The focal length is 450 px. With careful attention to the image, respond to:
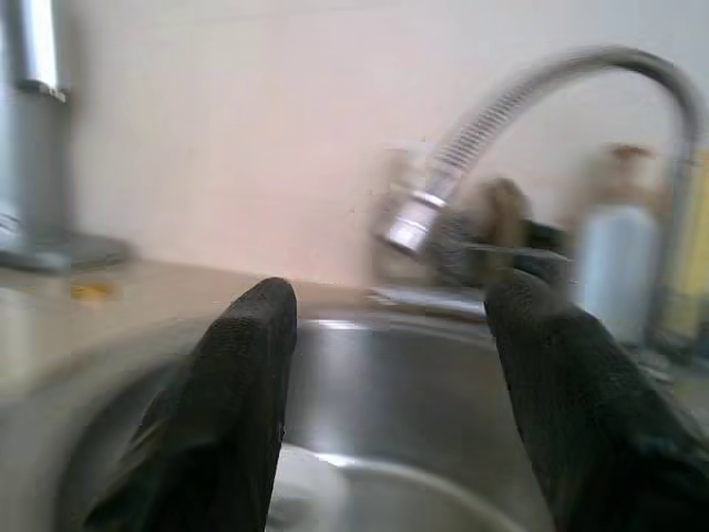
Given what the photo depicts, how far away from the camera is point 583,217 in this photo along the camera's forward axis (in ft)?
1.499

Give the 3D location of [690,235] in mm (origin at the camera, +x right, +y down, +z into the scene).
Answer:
(314, -23, 417)

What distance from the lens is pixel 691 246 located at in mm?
419

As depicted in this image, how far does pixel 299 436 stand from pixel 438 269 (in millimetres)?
228

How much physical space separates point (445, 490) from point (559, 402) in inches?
16.92

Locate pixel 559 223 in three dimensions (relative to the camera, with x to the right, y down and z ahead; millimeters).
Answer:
(227, -41, 496)

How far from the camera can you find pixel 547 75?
1.043 feet

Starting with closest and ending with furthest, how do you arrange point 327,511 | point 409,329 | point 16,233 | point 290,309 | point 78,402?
point 290,309
point 78,402
point 327,511
point 409,329
point 16,233

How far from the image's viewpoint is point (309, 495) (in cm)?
40.7

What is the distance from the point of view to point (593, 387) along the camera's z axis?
60mm

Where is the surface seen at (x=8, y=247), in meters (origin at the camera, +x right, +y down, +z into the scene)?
(-0.517, -0.019, 0.665)

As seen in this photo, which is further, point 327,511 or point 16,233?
point 16,233

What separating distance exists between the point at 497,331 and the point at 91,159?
2.831 feet

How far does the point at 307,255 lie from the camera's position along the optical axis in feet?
2.005

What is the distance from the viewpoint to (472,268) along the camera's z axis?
47.8cm

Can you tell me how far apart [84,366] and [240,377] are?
1.152ft

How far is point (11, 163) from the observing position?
2.164 feet

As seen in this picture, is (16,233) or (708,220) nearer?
(708,220)

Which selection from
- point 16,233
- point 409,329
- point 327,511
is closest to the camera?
point 327,511

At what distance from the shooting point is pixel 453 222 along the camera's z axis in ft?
1.582

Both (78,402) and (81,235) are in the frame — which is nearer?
(78,402)

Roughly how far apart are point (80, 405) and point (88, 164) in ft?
2.048

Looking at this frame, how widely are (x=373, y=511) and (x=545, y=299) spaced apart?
41.2 cm
